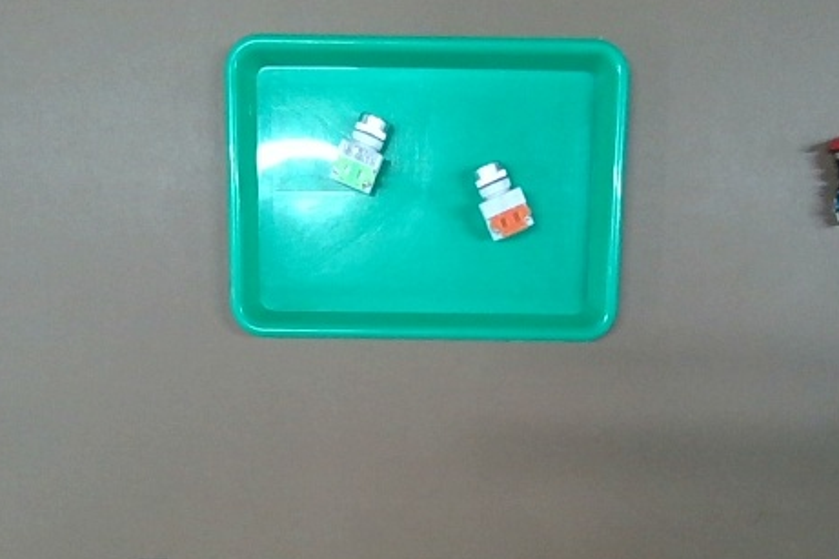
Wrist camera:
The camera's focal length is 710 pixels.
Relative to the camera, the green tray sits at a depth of 0.638 m.
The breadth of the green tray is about 0.337 m.
